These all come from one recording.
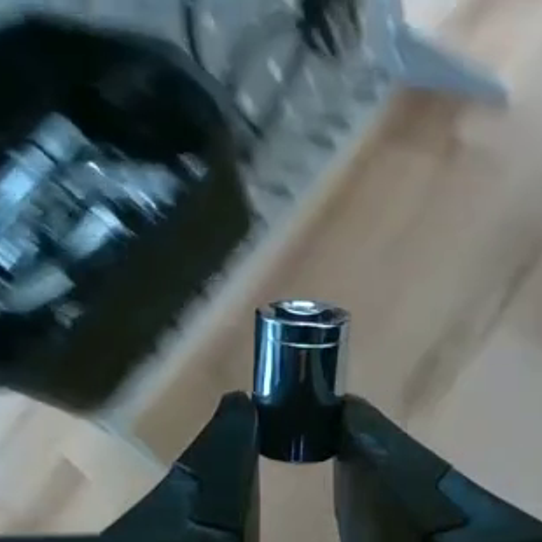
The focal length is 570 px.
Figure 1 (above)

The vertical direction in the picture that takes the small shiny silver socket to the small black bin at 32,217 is up.
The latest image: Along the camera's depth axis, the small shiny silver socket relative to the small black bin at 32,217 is closer.
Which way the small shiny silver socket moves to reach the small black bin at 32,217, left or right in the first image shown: left.
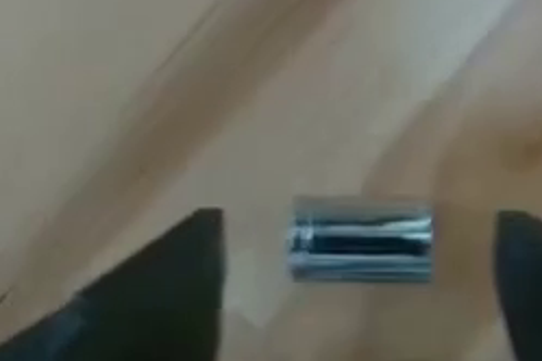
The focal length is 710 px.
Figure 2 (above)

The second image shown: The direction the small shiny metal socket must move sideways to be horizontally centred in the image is left.
